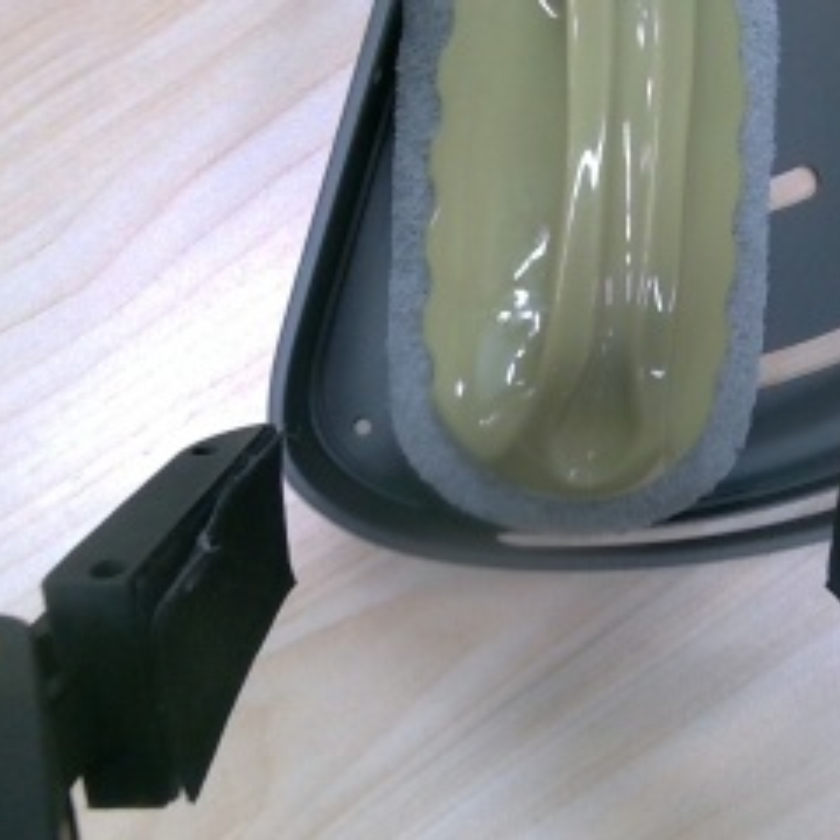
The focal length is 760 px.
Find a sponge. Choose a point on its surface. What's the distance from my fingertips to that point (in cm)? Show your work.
Where the fingertips would meet: pixel (551, 471), depth ≈ 11.4 cm
Sponge: pixel (575, 344), depth ≈ 13.6 cm
Ahead = object depth - fingertip depth = 13.6 - 11.4 = 2.2 cm
Right of the fingertips ≈ 0.6 cm
Down from the fingertips ≈ -2.1 cm
Straight-line distance = sqrt(ahead^2 + right^2 + down^2) = sqrt(2.2^2 + 0.6^2 + (-2.1)^2) = 3.1 cm
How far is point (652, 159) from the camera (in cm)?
13.5
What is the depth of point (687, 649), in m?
0.19
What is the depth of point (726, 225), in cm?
14.9
